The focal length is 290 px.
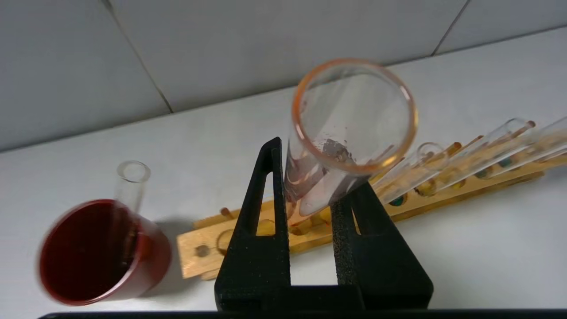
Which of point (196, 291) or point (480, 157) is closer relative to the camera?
point (480, 157)

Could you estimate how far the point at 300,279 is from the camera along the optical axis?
0.299 m

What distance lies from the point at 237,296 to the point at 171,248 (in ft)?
0.901

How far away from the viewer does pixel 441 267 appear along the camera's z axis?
305 millimetres

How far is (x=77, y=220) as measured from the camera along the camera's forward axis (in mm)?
247

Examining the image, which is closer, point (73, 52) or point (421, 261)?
point (73, 52)

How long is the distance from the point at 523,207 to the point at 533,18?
0.948ft

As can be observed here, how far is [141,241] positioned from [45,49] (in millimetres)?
205

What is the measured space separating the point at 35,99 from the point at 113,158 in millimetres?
99

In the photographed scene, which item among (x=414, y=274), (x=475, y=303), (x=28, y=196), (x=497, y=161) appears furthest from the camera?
(x=28, y=196)

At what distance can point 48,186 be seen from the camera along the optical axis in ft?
1.124

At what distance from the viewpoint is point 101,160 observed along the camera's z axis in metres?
0.356

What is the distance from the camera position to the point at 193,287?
29.6 centimetres

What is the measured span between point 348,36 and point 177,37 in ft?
0.664

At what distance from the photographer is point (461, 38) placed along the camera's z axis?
412 mm

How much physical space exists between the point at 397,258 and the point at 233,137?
31.4 centimetres

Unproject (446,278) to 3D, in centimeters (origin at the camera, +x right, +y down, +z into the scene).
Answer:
(17.6, 12.9, 30.0)

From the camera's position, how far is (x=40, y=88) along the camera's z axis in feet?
0.986

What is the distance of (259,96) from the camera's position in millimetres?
395

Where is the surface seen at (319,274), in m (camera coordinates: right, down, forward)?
(0.041, 0.124, 0.301)

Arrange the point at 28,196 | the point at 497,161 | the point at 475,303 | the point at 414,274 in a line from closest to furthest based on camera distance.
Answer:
the point at 414,274 < the point at 497,161 < the point at 475,303 < the point at 28,196

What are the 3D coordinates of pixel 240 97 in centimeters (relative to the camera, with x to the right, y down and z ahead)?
(-5.7, -8.4, 40.3)

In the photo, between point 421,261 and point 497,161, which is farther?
point 421,261
